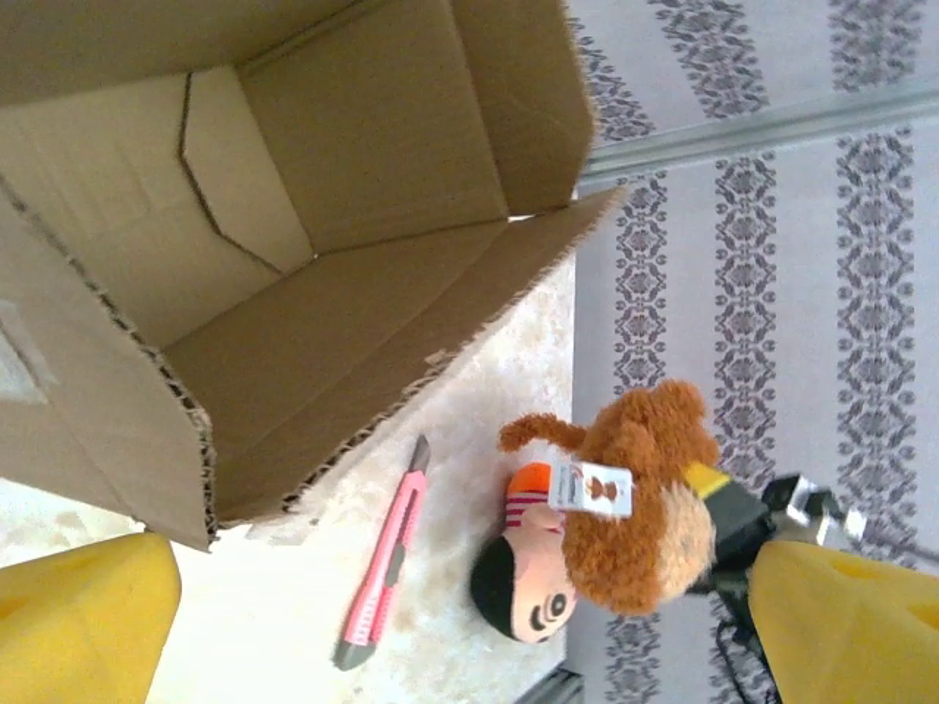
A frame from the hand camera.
- Relative to my gripper, is the box @ (266,198) on the left or the right?
A. left
B. right
- A
- How far forward must the end effector still travel before its fingertips draw level with the brown plush toy @ (640,561)?
A. 0.8 in
B. 3.9 in
C. 8.4 in
D. 1.8 in
- C
- how far ahead along the gripper direction is the box @ (266,198)
A. 12.4 in
B. 17.9 in
- A
